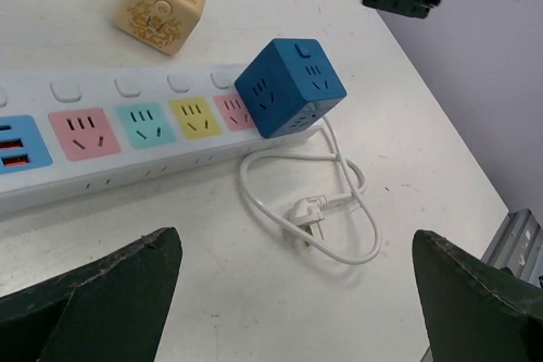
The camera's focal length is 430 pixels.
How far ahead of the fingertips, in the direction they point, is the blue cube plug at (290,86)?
0.193 m.
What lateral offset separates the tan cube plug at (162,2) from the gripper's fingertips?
0.111 m left.
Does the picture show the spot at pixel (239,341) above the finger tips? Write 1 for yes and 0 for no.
0.
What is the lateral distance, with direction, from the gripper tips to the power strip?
0.146 m left.
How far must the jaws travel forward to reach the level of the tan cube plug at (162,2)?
0.239 m.
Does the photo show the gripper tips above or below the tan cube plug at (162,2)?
Below.
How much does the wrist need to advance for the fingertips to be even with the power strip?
0.103 m.
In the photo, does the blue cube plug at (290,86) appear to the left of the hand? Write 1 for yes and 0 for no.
1
